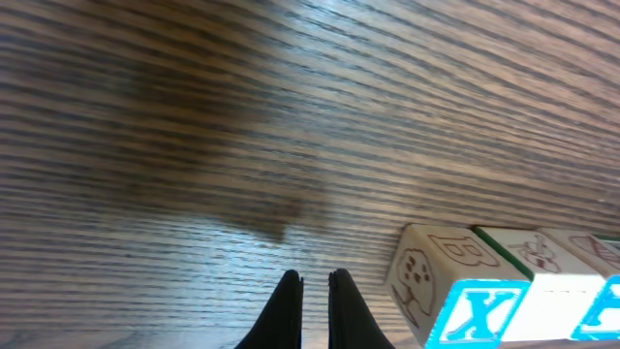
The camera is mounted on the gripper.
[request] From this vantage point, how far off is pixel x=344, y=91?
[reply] ~0.091 m.
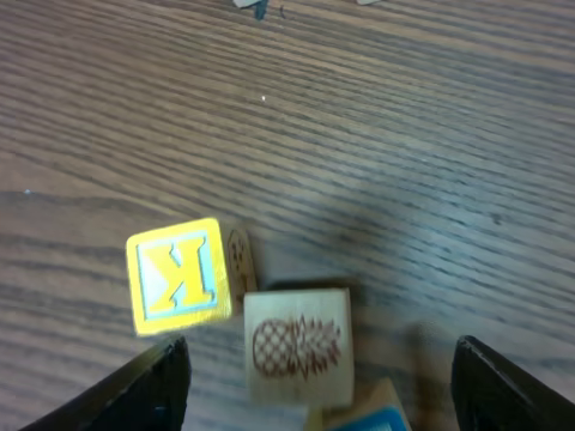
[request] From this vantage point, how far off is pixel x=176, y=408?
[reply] ~0.090 m.
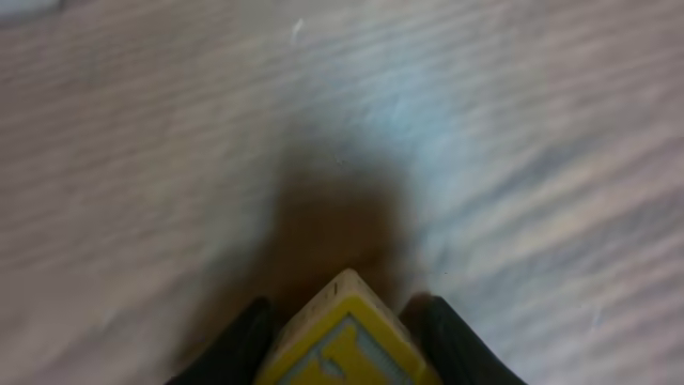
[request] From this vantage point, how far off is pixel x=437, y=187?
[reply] ~0.100 m.
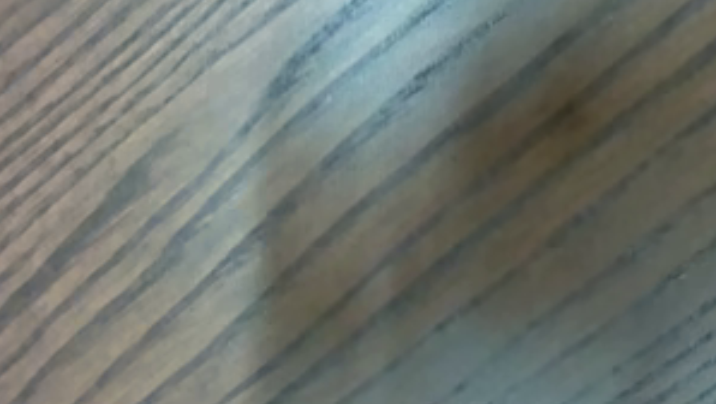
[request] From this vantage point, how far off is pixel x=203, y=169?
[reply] ~0.169 m.
